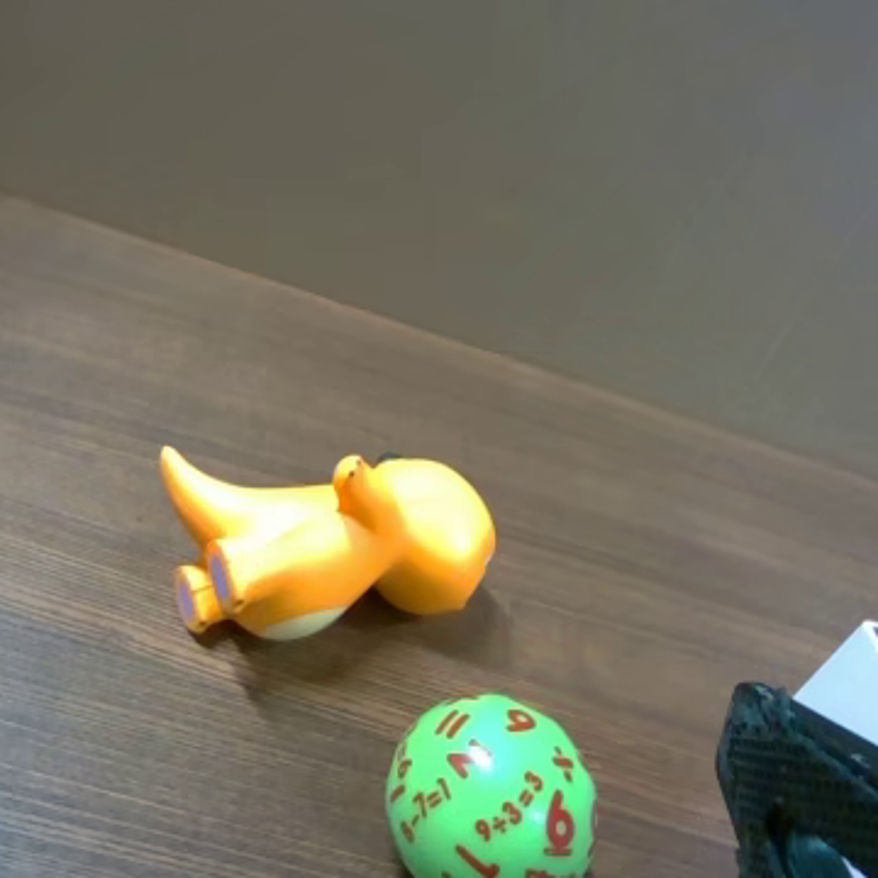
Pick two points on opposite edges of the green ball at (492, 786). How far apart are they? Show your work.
True span ≈ 6.2 cm
Opposite edges: (389, 786), (593, 786)
Span in pixels = 593 - 389 = 204 px
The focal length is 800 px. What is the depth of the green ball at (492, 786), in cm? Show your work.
Depth = focal length × true span / span in pixels = 800 × 6.2 / 204 = 24.3 cm
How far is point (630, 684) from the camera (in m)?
0.366
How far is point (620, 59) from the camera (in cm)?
51.4
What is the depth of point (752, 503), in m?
0.547
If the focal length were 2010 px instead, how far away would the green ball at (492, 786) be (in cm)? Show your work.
Depth = focal length × true span / span in pixels = 2010 × 6.2 / 204 = 61.1 cm
